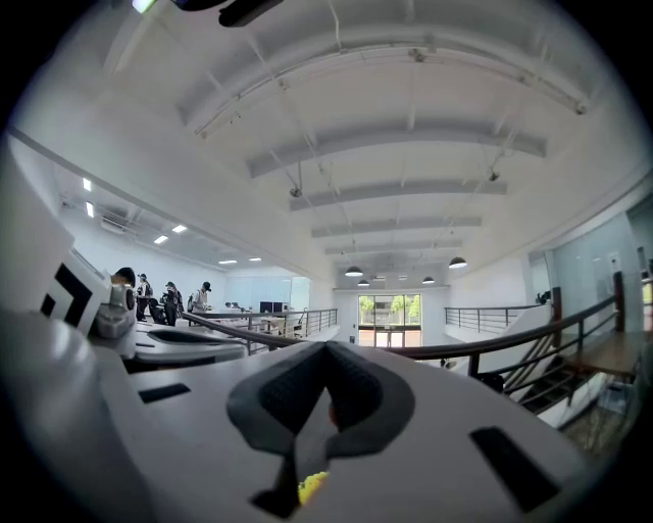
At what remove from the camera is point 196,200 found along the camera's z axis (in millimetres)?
1483

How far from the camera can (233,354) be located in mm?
110

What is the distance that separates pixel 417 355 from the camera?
2.403 feet

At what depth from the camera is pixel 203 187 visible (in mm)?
1560

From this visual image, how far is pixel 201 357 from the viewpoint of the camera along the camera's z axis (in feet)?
0.27

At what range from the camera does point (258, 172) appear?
2226mm

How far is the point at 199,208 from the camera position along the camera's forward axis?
1.52 meters

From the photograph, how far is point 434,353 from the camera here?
709 millimetres

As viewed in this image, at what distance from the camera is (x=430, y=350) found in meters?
0.73
